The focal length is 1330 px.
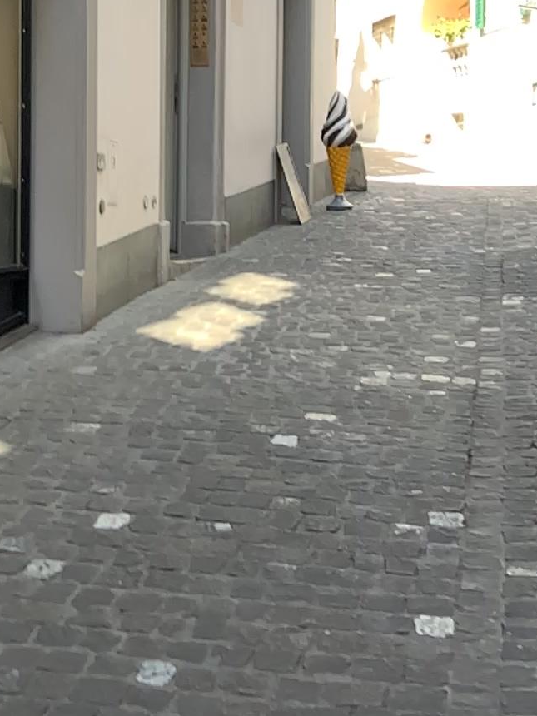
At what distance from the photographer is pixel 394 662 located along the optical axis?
285cm

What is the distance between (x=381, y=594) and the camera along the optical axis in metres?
3.17

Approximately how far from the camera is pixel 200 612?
3.06 m

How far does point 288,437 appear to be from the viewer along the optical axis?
4.32 metres

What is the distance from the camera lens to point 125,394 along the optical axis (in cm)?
483

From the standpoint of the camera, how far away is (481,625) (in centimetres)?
300

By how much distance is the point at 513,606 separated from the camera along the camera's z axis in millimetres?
3083
